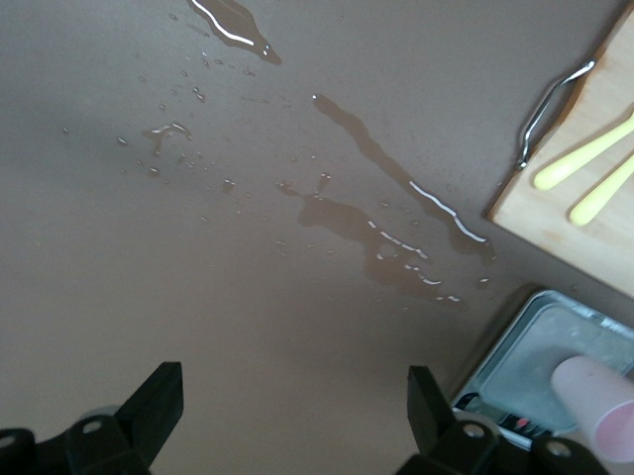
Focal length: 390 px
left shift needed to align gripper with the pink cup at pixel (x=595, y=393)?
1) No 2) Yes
1) No
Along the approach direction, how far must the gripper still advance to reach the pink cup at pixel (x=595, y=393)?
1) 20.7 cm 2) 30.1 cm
1) 20.7 cm
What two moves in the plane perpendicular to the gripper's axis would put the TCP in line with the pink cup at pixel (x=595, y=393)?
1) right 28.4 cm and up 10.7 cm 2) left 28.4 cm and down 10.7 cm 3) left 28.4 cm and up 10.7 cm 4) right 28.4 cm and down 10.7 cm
4) right 28.4 cm and down 10.7 cm
